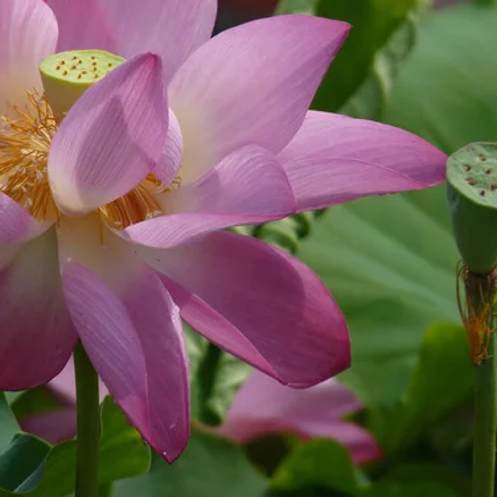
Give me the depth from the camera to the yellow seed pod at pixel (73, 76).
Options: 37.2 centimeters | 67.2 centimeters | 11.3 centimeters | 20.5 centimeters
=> 67.2 centimeters
